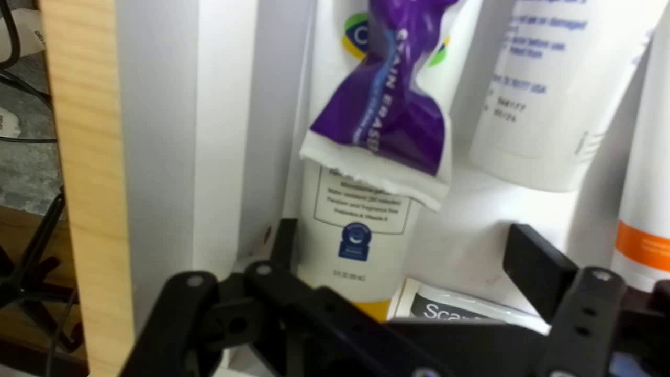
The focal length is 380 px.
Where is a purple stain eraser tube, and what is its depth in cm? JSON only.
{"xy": [392, 104], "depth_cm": 12.1}
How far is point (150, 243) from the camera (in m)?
0.108
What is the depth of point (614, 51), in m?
0.104
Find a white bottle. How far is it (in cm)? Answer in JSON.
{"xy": [549, 99], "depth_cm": 11.1}
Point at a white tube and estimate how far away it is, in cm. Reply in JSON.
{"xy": [361, 235], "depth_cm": 15.0}
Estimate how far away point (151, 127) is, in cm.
9.6
